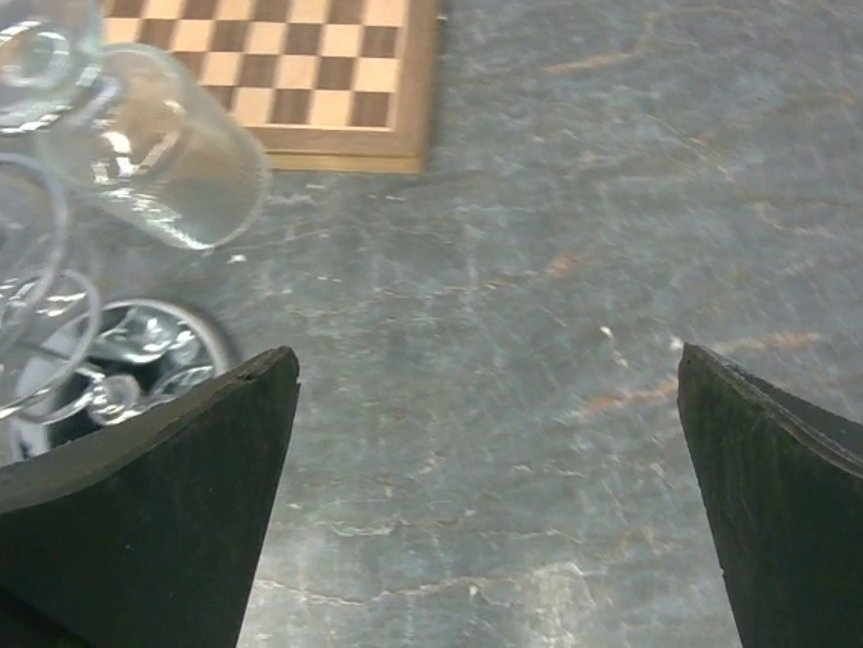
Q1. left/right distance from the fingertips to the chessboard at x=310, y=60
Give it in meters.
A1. left: 0.136

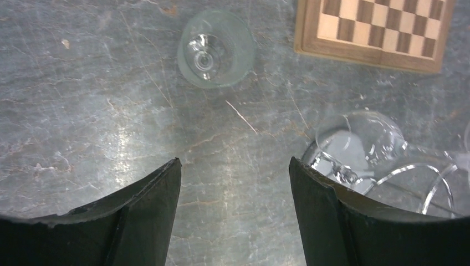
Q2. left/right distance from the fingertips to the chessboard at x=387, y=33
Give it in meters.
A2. right: 0.238

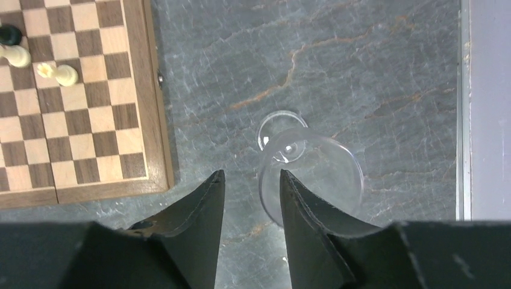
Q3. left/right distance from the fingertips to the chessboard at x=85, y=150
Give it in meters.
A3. left: 0.209

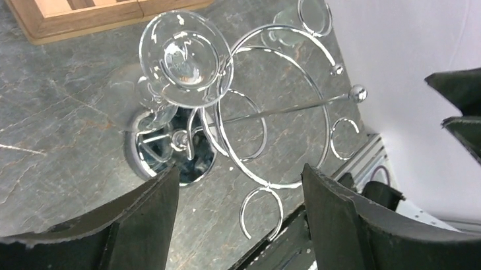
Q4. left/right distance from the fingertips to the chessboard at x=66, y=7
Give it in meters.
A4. left: 0.216

